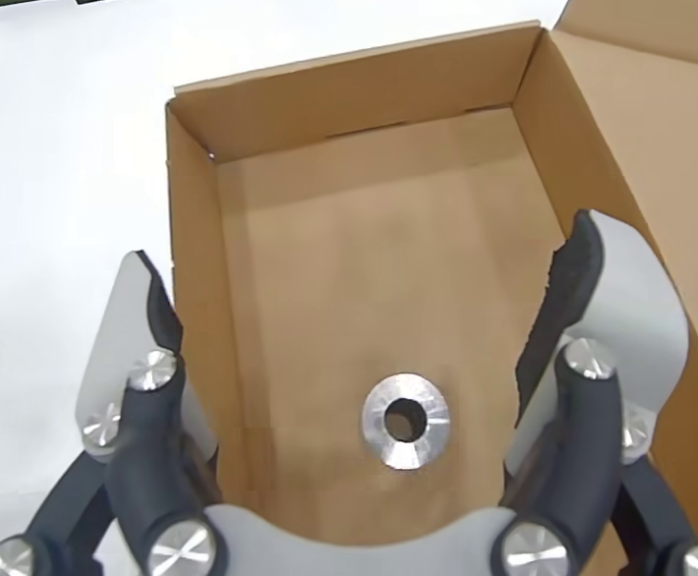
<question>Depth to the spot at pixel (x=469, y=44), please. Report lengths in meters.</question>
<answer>About 0.243 m.</answer>
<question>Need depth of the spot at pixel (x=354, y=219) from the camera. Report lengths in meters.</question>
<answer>0.287 m.</answer>
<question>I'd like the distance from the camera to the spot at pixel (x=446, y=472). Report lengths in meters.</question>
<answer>It's roughly 0.243 m from the lens.</answer>
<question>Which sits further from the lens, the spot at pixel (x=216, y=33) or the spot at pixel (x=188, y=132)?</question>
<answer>The more distant is the spot at pixel (x=216, y=33).</answer>
